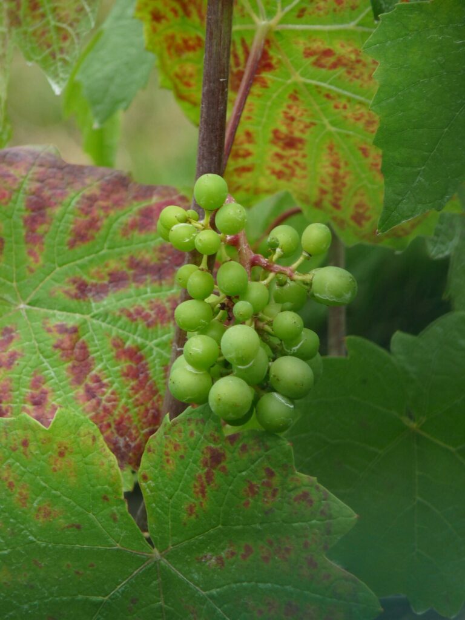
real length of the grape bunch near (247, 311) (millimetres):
83
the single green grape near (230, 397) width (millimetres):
14
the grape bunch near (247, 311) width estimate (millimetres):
59
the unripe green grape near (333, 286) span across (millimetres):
12
